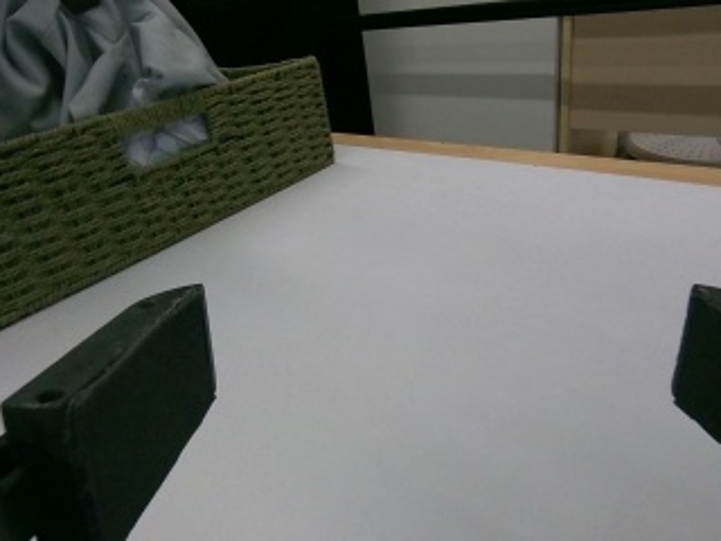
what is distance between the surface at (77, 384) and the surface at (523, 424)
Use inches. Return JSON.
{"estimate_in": 7.8}
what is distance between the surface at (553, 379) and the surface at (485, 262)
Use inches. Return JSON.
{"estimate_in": 4.8}
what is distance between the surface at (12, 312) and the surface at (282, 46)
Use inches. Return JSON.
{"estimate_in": 54.7}
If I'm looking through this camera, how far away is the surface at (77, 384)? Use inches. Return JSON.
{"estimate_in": 2.5}
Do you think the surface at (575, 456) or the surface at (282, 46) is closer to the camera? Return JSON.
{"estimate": "surface at (575, 456)"}
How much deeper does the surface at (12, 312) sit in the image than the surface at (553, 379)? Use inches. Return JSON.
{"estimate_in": 5.7}
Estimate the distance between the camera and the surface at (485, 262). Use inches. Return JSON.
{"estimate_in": 13.5}
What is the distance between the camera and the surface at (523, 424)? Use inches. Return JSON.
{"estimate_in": 8.6}
